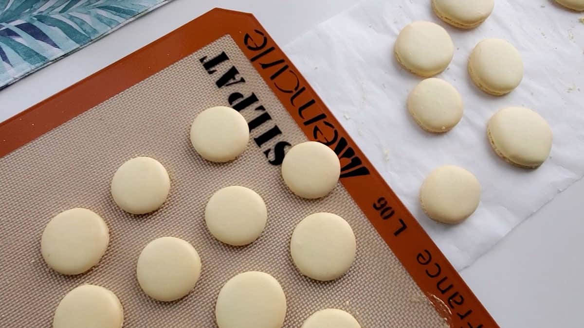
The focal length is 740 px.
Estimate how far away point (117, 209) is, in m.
0.445
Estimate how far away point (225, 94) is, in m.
0.473
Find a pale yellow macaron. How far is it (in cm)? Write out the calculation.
Position in the image: (520, 136)
Edges: (492, 116), (548, 157)
Apparent span = √((548 - 492)² + (157 - 116)²) = 69 px
Actual span ≈ 4.3 cm
Depth = focal length × actual span / apparent span = 740 × 4.3 / 69 = 46.1 cm
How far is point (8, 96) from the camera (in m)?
0.466
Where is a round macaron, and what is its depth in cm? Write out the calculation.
Position in the image: (424, 48)
Edges: (395, 41), (452, 55)
Apparent span = √((452 - 395)² + (55 - 41)²) = 59 px
Actual span ≈ 3.8 cm
Depth = focal length × actual span / apparent span = 740 × 3.8 / 59 = 47.7 cm
